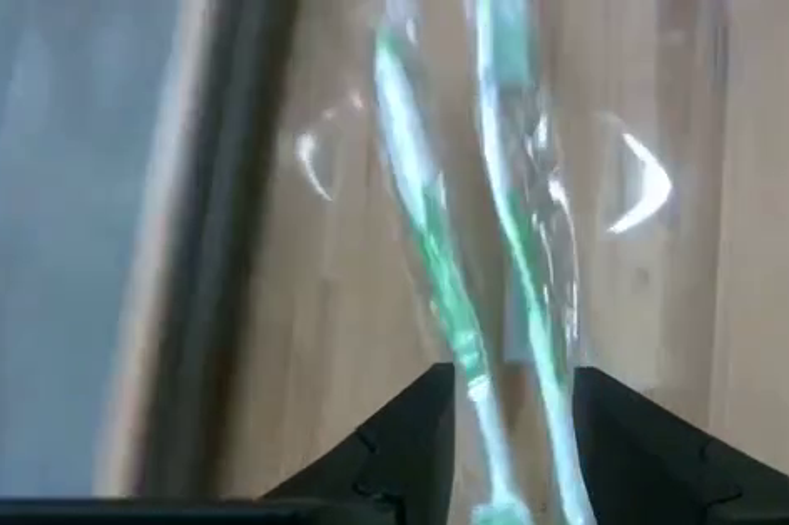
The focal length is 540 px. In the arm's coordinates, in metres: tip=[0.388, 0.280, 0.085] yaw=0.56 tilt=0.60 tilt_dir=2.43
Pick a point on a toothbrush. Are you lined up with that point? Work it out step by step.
Toothbrush: pixel (502, 520)
Spot straight below the gripper: (542, 409)
Gap right in the image: about -0.013 m
Gap up in the image: about -0.034 m
Image right, in the arm's axes = (cos(yaw), sin(yaw)) = (cos(0.56), sin(0.56)) = (0.847, 0.531)
Image up, in the arm's axes = (-sin(yaw), cos(yaw)) = (-0.531, 0.847)
Move = gap right * image right + gap up * image up = -0.013 * (0.847, 0.531) + (-0.034) * (-0.531, 0.847) = (0.007, -0.036) m
Goal = tip + move = (0.388, 0.280) + (0.007, -0.036) = (0.395, 0.244) m
Distance to move = sqrt(0.007^2 + (-0.036)^2) = 0.037 m
Lined up (within 0.02 m)? 0.037 >= 0.02, so no
